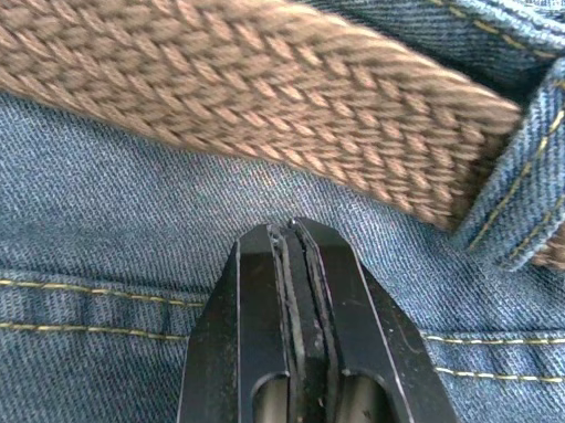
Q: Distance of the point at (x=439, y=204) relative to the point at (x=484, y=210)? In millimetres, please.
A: 9 mm
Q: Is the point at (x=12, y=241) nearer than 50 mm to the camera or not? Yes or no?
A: No
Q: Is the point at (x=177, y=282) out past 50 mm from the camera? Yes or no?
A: Yes
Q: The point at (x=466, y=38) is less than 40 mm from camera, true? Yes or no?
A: No
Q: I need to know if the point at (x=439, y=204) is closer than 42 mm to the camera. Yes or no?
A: No
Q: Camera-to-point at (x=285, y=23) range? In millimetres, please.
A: 74 mm
